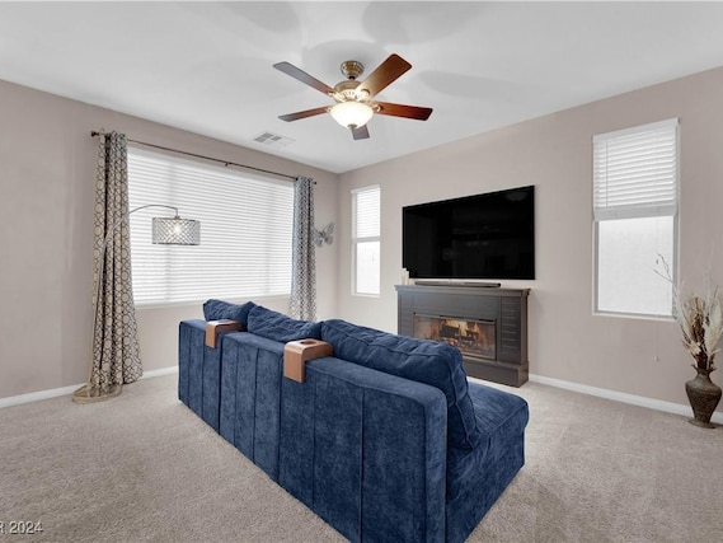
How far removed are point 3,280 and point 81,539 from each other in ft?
8.70

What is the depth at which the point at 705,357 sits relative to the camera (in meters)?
2.54

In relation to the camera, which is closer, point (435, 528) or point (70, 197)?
point (435, 528)

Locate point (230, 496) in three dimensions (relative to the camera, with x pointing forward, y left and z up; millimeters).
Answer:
(1896, 676, -1171)

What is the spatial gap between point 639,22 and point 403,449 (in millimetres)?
2948

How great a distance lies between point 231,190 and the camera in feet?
15.4

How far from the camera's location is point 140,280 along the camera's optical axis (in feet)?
13.0

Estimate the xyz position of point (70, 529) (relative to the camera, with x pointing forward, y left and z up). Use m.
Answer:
(1.70, 1.33, -1.18)

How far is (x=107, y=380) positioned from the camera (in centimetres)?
356

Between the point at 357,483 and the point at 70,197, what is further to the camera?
the point at 70,197

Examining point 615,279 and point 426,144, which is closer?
point 615,279

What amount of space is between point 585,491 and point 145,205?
4.56 meters

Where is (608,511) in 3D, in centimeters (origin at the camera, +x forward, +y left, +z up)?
(171, -122, -119)

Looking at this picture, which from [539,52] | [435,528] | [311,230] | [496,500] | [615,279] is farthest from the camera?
[311,230]

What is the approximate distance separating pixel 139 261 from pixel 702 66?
17.9 ft

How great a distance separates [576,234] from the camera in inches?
135

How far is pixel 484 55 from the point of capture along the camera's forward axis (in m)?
2.62

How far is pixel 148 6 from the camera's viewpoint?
7.43ft

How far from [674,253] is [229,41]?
3.91 metres

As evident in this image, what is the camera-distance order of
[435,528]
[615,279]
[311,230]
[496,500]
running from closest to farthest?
1. [435,528]
2. [496,500]
3. [615,279]
4. [311,230]

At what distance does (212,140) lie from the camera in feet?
14.6

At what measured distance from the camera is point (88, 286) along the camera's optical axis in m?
3.64

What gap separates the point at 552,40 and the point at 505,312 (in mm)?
2414
